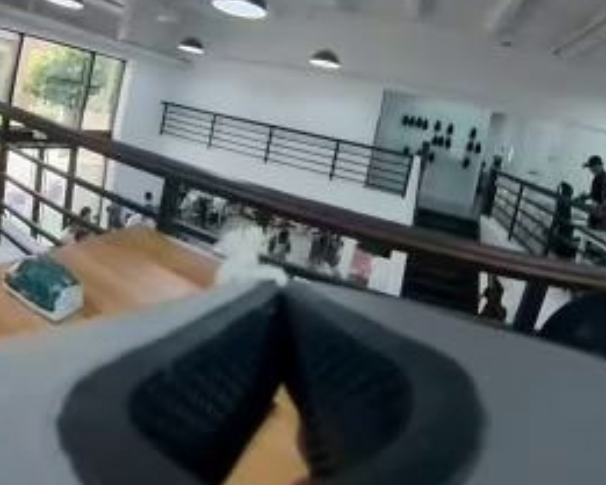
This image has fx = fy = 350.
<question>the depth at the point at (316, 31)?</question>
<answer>Depth: 218.2 in.</answer>
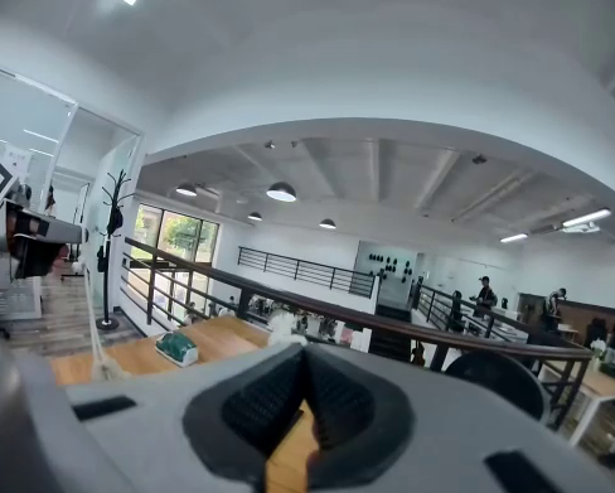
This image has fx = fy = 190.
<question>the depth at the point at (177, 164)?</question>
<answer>Depth: 182.2 in.</answer>
